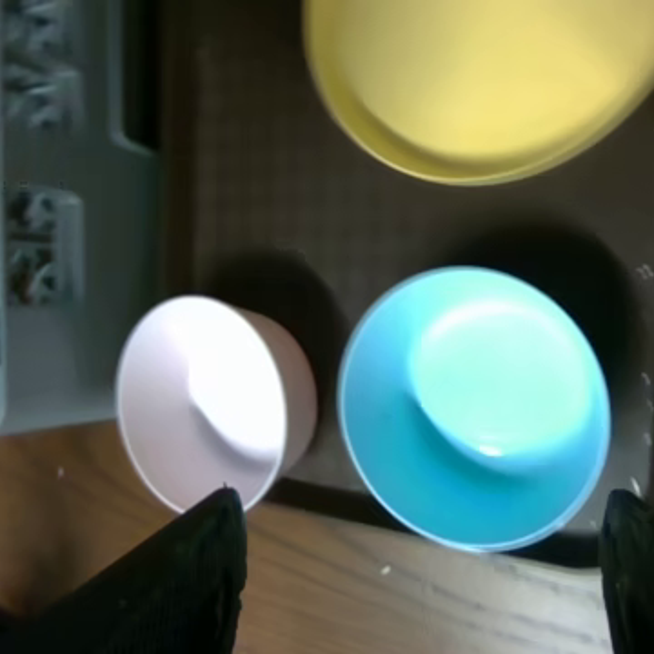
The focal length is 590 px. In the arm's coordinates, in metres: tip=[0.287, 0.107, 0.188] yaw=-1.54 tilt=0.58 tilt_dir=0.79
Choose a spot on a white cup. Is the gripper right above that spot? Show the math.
White cup: pixel (217, 387)
Spot straight below the gripper: (587, 396)
Offset right in the image ~ -0.219 m
Offset up in the image ~ -0.009 m
Image right, in the arm's axes = (cos(yaw), sin(yaw)) = (cos(-1.54), sin(-1.54)) = (0.031, -1.000)
Image up, in the arm's axes = (-sin(yaw), cos(yaw)) = (1.000, 0.031)
Move = offset right * image right + offset up * image up = -0.219 * (0.031, -1.000) + (-0.009) * (1.000, 0.031) = (-0.016, 0.219) m
Target = tip + move = (0.287, 0.107) + (-0.016, 0.219) = (0.271, 0.326) m
Distance to move = sqrt((-0.016)**2 + 0.219**2) = 0.220 m
Lined up (within 0.02 m)? 0.220 >= 0.02, so no
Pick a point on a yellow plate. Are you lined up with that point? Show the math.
Yellow plate: pixel (476, 88)
Spot straight below the gripper: (587, 396)
Offset right in the image ~ -0.054 m
Offset up in the image ~ 0.146 m
Image right, in the arm's axes = (cos(yaw), sin(yaw)) = (cos(-1.54), sin(-1.54)) = (0.031, -1.000)
Image up, in the arm's axes = (-sin(yaw), cos(yaw)) = (1.000, 0.031)
Move = offset right * image right + offset up * image up = -0.054 * (0.031, -1.000) + 0.146 * (1.000, 0.031) = (0.144, 0.059) m
Target = tip + move = (0.287, 0.107) + (0.144, 0.059) = (0.431, 0.166) m
Distance to move = sqrt(0.144**2 + 0.059**2) = 0.156 m
Lined up (within 0.02 m)? 0.156 >= 0.02, so no
